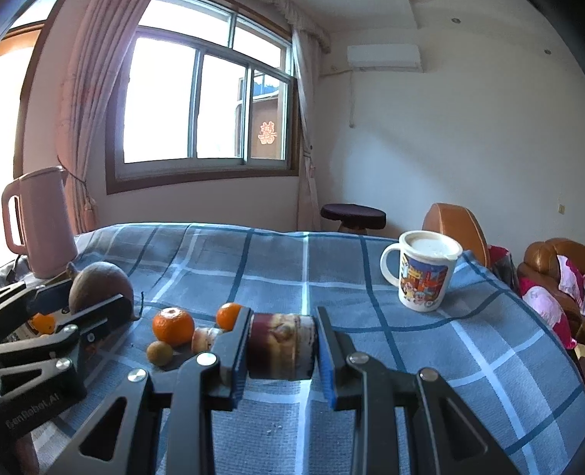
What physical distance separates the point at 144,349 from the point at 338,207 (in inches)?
86.36

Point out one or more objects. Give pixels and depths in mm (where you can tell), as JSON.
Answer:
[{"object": "printed can", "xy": [280, 346], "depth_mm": 91}, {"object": "pink kettle", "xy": [37, 229]}, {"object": "blue plaid tablecloth", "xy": [382, 443], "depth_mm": 38}, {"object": "curtained window", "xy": [207, 105]}, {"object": "cartoon mug", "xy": [421, 275], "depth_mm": 281}, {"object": "small yellow-brown fruit", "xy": [159, 353], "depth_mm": 179}]

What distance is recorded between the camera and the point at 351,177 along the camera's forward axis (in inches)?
98.37

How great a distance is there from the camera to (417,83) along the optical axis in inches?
70.96

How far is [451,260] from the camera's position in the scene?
25.5 cm

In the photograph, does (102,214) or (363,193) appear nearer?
(102,214)

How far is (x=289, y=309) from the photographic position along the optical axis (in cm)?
29.5

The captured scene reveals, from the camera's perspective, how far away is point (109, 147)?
88.5cm

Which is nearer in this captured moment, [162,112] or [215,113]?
[162,112]

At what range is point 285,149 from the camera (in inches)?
91.27

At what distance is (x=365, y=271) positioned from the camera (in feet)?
1.251

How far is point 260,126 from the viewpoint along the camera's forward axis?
2055 mm

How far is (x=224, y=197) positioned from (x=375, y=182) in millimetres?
1572

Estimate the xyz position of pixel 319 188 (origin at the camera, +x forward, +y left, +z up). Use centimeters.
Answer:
(272.6, -31.6, 58.0)

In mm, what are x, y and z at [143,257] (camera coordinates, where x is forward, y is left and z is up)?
(385, 282, -33)

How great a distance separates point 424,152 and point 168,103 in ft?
7.413

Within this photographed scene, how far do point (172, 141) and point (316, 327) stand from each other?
161.4 centimetres

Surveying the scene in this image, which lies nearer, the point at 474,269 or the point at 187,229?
the point at 474,269
